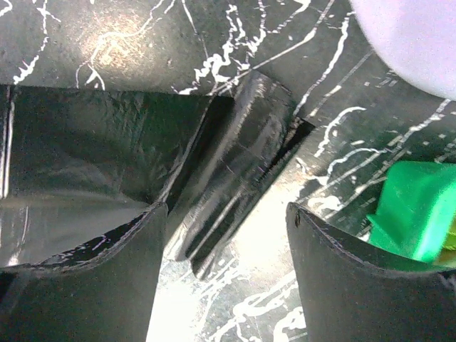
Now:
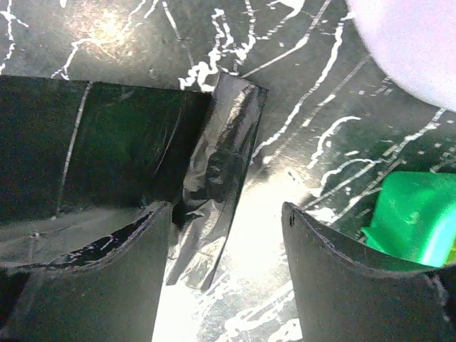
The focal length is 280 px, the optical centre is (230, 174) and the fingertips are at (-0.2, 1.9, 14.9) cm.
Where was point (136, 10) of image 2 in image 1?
[157, 6]
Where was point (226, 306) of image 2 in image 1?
[234, 291]
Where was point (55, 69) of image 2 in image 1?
[83, 60]
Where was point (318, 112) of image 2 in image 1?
[324, 102]
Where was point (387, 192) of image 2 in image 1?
[392, 182]
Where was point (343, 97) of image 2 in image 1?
[348, 88]
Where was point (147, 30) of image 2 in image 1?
[167, 25]
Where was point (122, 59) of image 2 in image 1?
[143, 51]
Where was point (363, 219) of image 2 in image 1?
[369, 208]
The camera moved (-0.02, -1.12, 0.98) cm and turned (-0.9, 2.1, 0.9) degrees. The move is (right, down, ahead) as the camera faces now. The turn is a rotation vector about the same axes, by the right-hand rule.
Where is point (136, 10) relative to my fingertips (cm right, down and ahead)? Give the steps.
Same point in image 1: (157, 6)
Lens distortion: small
Corrected for the turn = (157, 6) rotated by (0.9, -2.1, -0.9) degrees = (142, -1)
Disparity in y = -1 - 10 = -11 px
Pixels from centre = -1 - 174 = -175 px
Depth = (focal length * move down - pixels from centre * move ahead) / disparity = (280 * (-1.12) - (-175) * 0.98) / (-11) = (-313.6 - (-171.5)) / (-11) = -142.1 / (-11) = 12.9 cm
Right of the camera = (x - centre x) * depth / focal length = (136 - 230) * 12.9 / 280 = -4.3 cm
Down from the camera = (y - centre y) * depth / focal length = (10 - 174) * 12.9 / 280 = -7.6 cm
From the fingertips = (right, down, depth) - fingertips = (-4.3, -7.6, 12.9) - (-0.2, 1.9, 14.9) = (-4.1, -9.5, -2.0) cm
Between the fingers? no
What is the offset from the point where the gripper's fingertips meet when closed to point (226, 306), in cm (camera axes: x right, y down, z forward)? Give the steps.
Same point in image 1: (234, 291)
Lens distortion: small
Corrected for the turn = (234, 291) rotated by (0.9, -2.1, -0.9) degrees = (226, 286)
Disparity in y = 286 - 306 = -20 px
Pixels from centre = 286 - 174 = 112 px
Depth = (focal length * move down - pixels from centre * move ahead) / disparity = (280 * (-1.12) - 112 * 0.98) / (-20) = (-313.6 - 109.76) / (-20) = -423.36 / (-20) = 21.2 cm
Right of the camera = (x - centre x) * depth / focal length = (226 - 230) * 21.2 / 280 = -0.3 cm
Down from the camera = (y - centre y) * depth / focal length = (306 - 174) * 21.2 / 280 = 10.0 cm
From the fingertips = (right, down, depth) - fingertips = (-0.3, 10.0, 21.2) - (-0.2, 1.9, 14.9) = (-0.1, 8.1, 6.3) cm
Between the fingers? no
